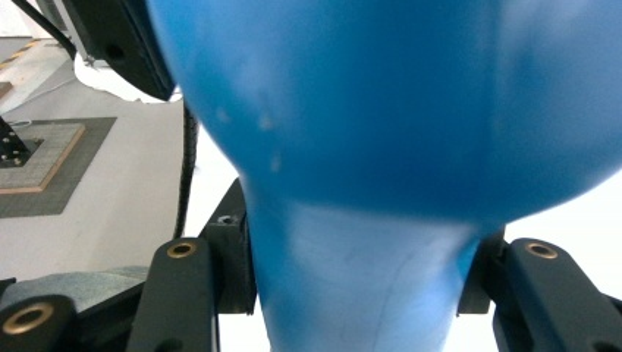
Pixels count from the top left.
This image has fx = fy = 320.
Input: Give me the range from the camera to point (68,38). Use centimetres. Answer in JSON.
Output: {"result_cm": 164.8}
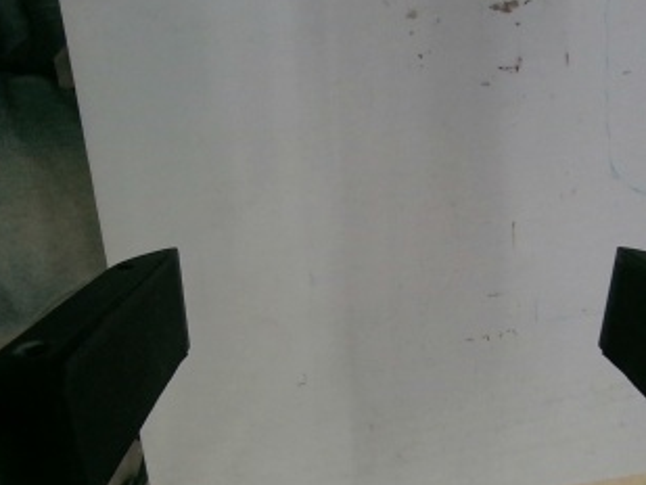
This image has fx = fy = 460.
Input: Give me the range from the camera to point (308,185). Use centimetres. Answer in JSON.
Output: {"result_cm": 26.1}
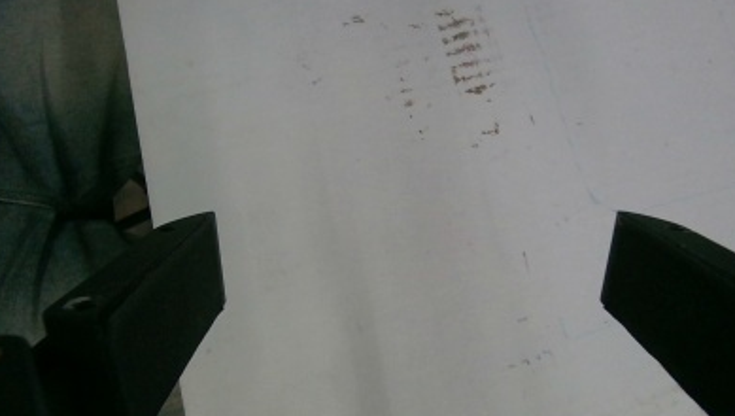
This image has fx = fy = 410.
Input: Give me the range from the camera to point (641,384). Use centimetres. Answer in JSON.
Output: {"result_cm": 28.3}
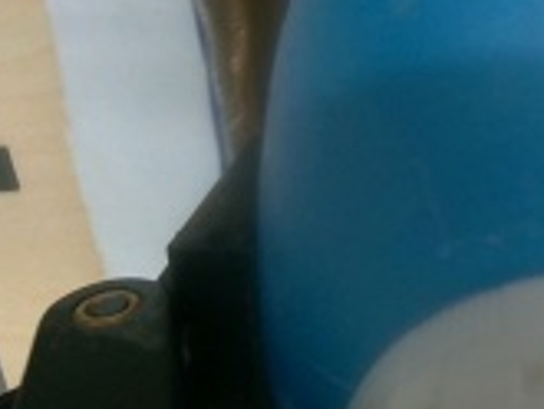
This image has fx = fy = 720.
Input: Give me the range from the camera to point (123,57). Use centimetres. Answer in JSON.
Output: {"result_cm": 30.7}
